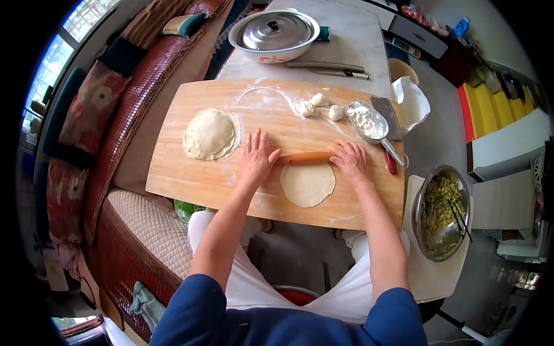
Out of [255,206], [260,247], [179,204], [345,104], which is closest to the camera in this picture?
[255,206]

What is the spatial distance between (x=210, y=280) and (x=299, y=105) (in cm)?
56.0

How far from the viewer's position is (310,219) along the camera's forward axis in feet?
1.653

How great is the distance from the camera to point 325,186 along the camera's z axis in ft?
1.686

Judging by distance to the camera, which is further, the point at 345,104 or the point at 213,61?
the point at 213,61

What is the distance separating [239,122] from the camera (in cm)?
56.4

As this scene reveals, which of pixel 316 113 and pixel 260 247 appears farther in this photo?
pixel 260 247

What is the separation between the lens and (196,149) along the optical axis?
53.3 cm

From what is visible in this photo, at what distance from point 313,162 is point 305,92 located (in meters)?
0.275

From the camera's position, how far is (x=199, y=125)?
535mm

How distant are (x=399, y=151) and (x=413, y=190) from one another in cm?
15.5

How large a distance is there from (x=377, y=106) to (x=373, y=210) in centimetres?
40.4

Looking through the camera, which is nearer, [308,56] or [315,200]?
[315,200]

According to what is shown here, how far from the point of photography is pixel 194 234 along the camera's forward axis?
0.459m

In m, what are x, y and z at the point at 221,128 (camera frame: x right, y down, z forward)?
(-0.214, -0.171, 0.535)

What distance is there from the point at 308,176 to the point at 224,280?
14.01 inches

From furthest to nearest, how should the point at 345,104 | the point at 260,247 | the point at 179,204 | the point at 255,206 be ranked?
the point at 260,247
the point at 179,204
the point at 345,104
the point at 255,206

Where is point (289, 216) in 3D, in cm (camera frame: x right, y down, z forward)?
(0.8, 10.3, 50.5)

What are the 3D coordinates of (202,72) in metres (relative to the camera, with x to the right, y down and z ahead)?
(-0.563, -0.721, 0.922)

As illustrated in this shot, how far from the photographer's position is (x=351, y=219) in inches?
19.52

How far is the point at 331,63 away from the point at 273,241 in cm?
92.4

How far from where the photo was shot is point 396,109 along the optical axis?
55.6 cm

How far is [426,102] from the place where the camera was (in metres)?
0.549
